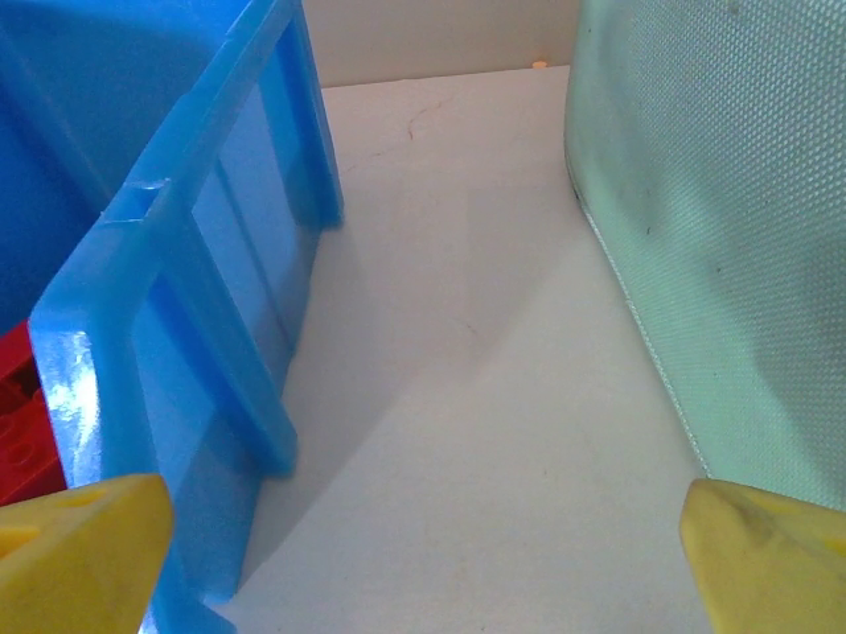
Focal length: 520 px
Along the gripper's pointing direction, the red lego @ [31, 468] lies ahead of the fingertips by 56 mm.
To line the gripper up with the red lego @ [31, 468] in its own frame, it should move 128 mm left and 46 mm down.
